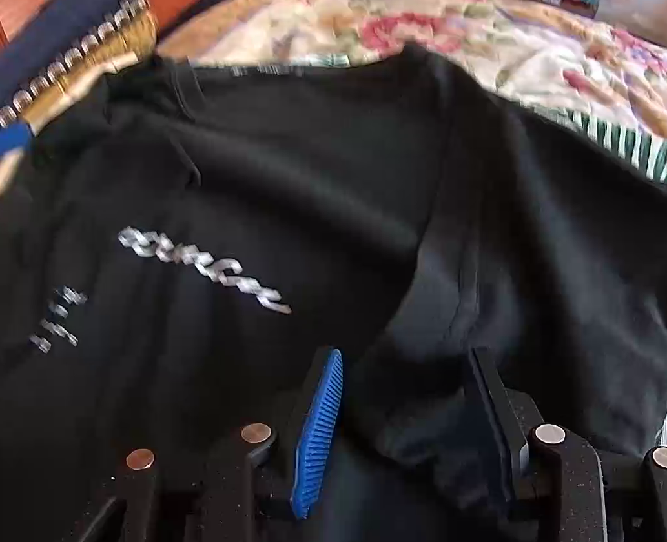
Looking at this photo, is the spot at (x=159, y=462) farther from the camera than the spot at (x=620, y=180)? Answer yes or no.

No.

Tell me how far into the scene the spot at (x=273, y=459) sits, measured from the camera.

Roughly 7.5 cm.

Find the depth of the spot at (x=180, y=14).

88.4 cm or so.

